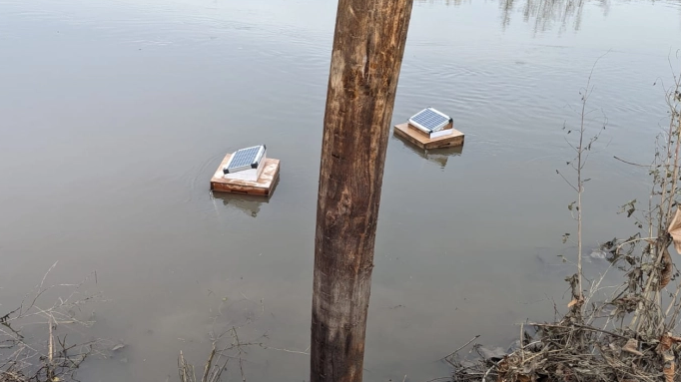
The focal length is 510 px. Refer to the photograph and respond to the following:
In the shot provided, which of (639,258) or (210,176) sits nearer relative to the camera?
(639,258)

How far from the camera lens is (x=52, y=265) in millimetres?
5377

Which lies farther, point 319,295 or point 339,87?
point 319,295

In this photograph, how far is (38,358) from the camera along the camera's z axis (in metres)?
4.25

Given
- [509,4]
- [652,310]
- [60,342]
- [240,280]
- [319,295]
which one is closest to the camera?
[319,295]

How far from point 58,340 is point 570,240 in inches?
229

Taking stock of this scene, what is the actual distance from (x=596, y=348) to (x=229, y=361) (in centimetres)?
293

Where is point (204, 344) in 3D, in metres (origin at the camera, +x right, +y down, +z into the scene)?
(-1.27, 1.43, 4.60)

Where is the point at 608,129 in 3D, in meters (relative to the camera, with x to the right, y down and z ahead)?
(5.05, -1.17, 9.99)

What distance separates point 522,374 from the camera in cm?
320

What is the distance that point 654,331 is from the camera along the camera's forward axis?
133 inches

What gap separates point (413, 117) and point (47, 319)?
265 inches

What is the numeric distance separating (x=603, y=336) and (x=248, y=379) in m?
2.80

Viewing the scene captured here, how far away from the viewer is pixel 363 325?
9.54 ft

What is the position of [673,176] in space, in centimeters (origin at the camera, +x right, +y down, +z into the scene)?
(209, -9, 334)

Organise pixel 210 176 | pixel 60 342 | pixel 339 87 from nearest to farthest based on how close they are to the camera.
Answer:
pixel 339 87, pixel 60 342, pixel 210 176

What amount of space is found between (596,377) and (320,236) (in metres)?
1.85

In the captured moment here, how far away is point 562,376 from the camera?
124 inches

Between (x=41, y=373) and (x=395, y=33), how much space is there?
13.1 feet

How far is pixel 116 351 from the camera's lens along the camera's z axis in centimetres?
442

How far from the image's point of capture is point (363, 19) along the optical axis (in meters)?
2.12

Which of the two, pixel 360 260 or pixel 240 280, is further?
pixel 240 280

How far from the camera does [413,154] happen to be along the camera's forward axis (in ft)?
29.0
